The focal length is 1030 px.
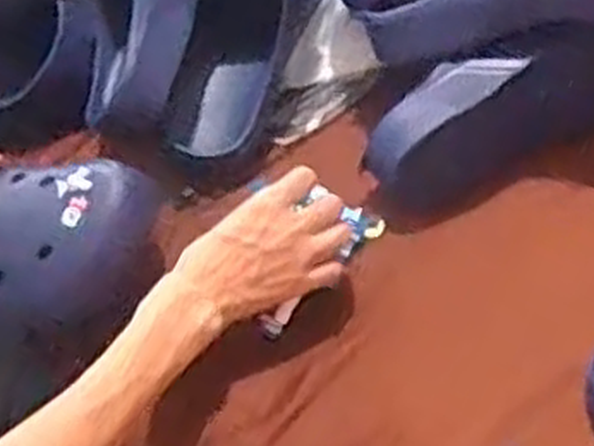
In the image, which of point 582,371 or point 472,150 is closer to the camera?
point 582,371

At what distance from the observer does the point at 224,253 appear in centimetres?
67.8

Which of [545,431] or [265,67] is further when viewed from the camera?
[265,67]

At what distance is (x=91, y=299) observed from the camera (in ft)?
2.541

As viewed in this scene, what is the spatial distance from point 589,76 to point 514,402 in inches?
10.42

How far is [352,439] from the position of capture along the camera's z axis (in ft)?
2.242

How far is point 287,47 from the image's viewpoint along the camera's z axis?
0.842m

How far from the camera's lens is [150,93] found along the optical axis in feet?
2.631

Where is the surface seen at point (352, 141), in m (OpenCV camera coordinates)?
(0.047, -0.068, 0.861)

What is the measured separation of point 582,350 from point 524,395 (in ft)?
0.181

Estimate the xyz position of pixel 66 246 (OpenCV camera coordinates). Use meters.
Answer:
(-0.161, 0.016, 0.725)

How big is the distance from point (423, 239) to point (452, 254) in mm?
25

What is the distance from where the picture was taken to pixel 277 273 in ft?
2.256

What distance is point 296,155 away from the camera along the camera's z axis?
852 mm

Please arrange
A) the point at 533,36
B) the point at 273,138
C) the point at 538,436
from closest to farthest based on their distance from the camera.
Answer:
the point at 538,436, the point at 533,36, the point at 273,138

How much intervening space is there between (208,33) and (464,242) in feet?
0.842

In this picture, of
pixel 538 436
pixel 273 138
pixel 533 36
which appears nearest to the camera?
pixel 538 436

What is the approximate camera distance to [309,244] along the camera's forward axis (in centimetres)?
69.7

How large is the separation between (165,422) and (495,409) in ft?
0.760

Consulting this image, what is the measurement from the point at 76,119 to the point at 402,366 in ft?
1.104

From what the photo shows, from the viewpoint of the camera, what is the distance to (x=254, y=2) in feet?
2.643

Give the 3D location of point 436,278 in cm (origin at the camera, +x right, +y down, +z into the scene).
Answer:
(10.4, 4.1, 76.1)

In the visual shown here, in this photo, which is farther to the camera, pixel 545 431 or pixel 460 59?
pixel 460 59
